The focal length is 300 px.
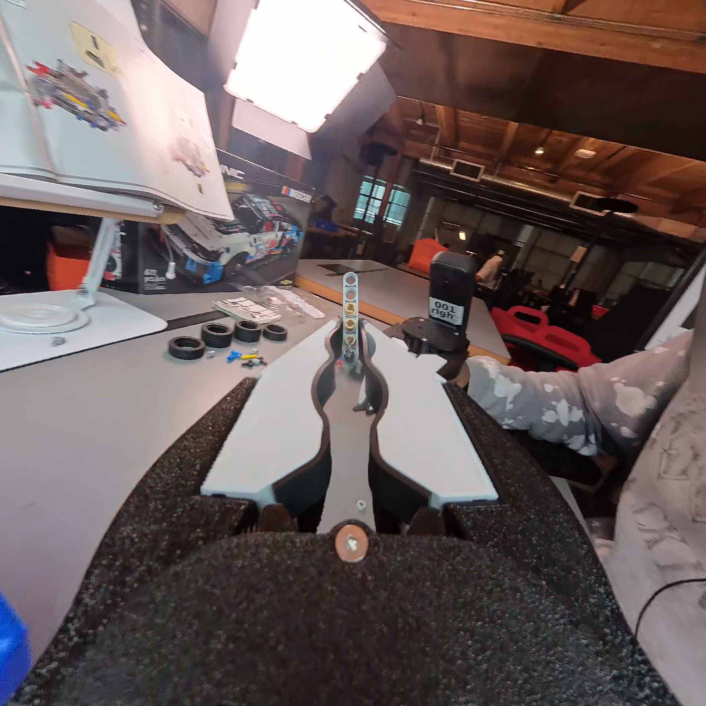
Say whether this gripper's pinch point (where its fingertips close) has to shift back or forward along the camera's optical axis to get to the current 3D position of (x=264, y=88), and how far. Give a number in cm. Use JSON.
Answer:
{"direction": "forward", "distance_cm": 44.1}

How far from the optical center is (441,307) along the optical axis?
33.4cm

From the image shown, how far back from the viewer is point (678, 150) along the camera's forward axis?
2872 mm

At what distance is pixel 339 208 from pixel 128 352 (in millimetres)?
5123

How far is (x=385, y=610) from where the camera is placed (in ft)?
0.144

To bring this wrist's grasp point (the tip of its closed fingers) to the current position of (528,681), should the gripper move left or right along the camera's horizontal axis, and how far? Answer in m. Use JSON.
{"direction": "right", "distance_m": 0.023}

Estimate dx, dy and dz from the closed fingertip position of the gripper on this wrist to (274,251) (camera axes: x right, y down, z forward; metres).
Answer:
(-0.188, -0.229, 0.557)

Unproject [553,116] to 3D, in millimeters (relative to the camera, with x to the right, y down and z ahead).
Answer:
(2113, -2493, 3126)

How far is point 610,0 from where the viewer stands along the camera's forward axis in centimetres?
262.6

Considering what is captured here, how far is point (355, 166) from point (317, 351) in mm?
5816

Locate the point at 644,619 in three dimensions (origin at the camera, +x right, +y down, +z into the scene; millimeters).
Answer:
(206, 188, 209)

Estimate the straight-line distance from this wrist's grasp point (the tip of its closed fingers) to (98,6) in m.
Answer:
0.484

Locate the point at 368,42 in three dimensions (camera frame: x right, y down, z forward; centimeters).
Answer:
(2.6, -52.4, 50.0)

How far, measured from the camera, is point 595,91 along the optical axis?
2891 millimetres

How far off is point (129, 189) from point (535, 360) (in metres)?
1.084

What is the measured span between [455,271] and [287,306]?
0.437 meters

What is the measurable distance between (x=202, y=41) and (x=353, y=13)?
28.0cm

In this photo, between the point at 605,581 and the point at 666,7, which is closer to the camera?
the point at 605,581

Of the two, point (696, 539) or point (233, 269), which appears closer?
point (696, 539)

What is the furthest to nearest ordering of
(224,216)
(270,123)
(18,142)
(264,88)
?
(270,123) → (264,88) → (224,216) → (18,142)

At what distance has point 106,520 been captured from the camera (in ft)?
0.637

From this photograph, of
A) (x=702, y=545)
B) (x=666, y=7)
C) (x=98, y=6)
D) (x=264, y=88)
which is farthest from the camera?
(x=666, y=7)

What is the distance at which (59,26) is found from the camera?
0.935 feet

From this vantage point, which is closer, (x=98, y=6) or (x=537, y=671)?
(x=537, y=671)

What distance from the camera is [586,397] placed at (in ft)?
1.301

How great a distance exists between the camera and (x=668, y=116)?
2801 millimetres

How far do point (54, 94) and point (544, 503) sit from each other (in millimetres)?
478
